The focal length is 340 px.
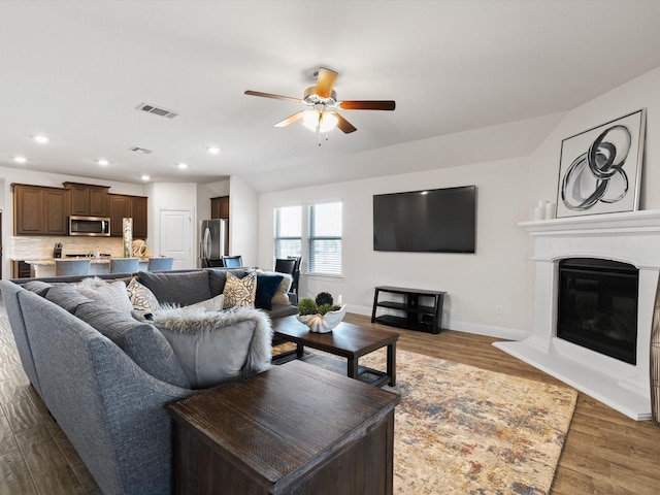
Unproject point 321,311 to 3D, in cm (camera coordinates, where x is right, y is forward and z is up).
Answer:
(-7, 280, -54)

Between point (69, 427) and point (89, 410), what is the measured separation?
0.63 m

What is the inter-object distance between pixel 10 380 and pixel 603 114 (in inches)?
231

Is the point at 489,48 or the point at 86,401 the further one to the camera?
the point at 489,48

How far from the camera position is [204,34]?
2314 mm

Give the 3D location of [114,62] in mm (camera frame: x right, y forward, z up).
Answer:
(-1720, 2686, 1480)

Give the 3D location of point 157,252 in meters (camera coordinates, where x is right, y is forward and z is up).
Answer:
(-4.11, 7.98, -0.11)

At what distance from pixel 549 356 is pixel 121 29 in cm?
477

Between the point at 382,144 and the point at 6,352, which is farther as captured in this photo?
the point at 382,144

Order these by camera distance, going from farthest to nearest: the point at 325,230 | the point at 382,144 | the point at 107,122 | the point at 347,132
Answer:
the point at 325,230 → the point at 382,144 → the point at 107,122 → the point at 347,132

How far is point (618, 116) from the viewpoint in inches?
120

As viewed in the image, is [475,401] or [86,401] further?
[475,401]

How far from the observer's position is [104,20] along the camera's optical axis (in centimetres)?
217

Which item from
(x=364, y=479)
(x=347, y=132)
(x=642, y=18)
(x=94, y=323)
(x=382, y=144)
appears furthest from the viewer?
(x=382, y=144)

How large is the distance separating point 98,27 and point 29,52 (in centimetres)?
78

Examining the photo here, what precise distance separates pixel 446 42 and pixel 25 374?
14.5 ft

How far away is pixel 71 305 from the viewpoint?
1.79 metres

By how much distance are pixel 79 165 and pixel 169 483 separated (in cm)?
698

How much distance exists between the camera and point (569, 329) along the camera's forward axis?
3.60 metres

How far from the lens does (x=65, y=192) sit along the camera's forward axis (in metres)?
7.20

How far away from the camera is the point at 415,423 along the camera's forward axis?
2273mm

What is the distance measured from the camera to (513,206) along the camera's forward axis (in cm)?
437

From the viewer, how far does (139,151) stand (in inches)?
210
